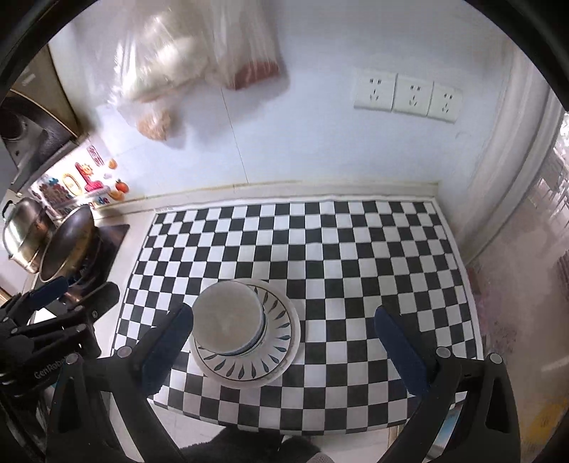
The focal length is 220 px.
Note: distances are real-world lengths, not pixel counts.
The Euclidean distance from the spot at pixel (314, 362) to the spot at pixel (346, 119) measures 420 mm.
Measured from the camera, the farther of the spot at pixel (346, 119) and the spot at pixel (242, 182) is the spot at pixel (242, 182).
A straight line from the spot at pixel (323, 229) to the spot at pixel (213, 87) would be 350 mm long.
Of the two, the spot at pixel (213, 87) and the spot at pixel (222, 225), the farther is the spot at pixel (222, 225).
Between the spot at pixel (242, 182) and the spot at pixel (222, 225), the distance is 109 mm.
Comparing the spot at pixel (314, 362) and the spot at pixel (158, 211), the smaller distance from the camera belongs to the spot at pixel (314, 362).
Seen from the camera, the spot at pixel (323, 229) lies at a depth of 444 mm.
